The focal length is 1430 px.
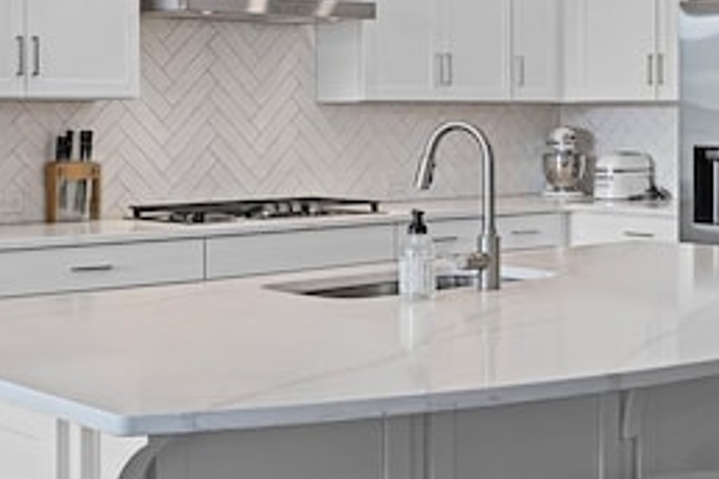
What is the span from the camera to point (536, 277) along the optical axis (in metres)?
3.45

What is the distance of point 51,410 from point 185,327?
62 cm

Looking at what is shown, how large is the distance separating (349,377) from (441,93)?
4.03 metres

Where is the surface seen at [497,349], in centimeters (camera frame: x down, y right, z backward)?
(18, 23, -236)

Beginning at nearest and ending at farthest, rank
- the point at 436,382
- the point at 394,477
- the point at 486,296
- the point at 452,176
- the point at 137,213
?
the point at 436,382, the point at 394,477, the point at 486,296, the point at 137,213, the point at 452,176

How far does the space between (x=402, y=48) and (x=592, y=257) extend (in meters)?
2.31

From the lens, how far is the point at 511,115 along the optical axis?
22.2 feet

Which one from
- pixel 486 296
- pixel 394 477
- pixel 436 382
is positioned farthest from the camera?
pixel 486 296

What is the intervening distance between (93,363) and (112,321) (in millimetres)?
439

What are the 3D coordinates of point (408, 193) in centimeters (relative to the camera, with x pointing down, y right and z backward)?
(-21, 22, -639)

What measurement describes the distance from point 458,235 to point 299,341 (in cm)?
325

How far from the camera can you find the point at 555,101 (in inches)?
256

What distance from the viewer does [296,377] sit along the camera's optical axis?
6.93ft

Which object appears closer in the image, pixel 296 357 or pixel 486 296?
pixel 296 357

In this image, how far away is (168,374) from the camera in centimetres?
214

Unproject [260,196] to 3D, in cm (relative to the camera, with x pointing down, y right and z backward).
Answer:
(-18, -40, -586)

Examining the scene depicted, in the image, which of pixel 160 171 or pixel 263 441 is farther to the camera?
pixel 160 171

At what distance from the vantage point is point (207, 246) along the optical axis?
4.91m

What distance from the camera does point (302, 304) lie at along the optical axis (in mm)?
2887

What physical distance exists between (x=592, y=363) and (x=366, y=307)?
71cm

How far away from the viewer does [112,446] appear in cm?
209

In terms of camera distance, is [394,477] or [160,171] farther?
[160,171]

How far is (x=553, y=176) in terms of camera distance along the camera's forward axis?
673 centimetres
